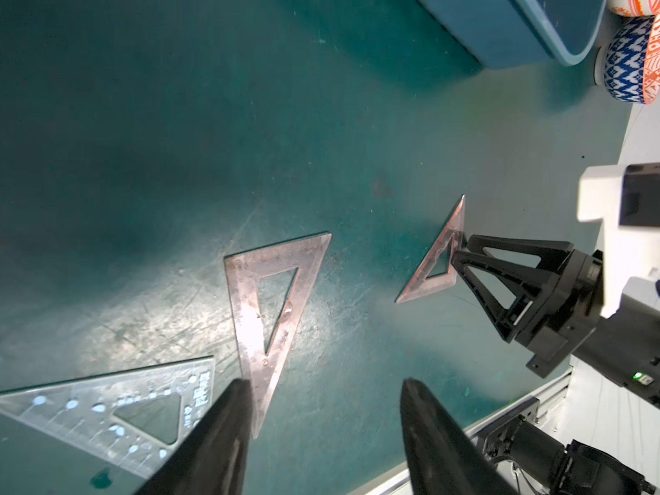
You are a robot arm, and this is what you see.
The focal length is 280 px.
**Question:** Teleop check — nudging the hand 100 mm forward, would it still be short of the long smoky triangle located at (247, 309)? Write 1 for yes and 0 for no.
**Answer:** 0

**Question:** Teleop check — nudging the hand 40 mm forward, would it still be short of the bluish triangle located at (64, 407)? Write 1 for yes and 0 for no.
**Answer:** 0

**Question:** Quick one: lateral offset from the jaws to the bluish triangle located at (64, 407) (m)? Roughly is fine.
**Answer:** It's 0.12 m to the left.

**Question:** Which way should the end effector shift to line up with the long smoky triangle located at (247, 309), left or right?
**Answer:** Pretty sure it's left.

